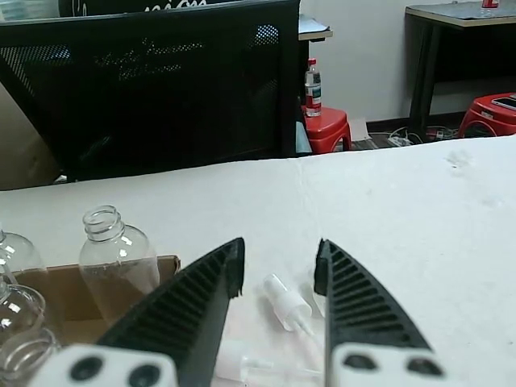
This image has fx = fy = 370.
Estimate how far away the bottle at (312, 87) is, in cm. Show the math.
True size ≈ 20.7 cm
Endpoints: (312, 58), (313, 116)
Apparent size = √((313 - 312)² + (116 - 58)²) = 58 px
Distance = focal length × true size / apparent size = 370 × 20.7 / 58 = 132.1 cm
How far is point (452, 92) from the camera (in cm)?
158.8
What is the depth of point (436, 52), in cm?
147.3
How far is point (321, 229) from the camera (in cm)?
34.5
